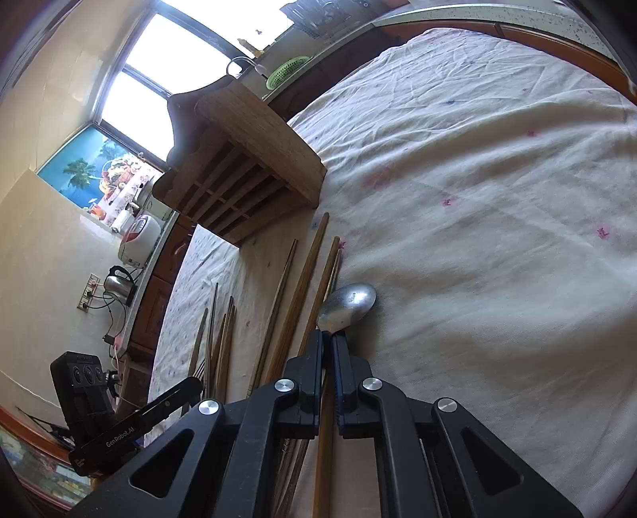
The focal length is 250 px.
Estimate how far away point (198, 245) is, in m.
0.485
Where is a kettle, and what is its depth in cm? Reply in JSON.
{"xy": [122, 286], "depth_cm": 109.5}
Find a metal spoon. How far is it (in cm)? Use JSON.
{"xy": [350, 303], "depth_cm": 11.9}
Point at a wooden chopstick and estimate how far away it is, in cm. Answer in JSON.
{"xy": [262, 355], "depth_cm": 16.5}
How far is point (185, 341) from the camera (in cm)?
29.5
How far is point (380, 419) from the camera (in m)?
0.066
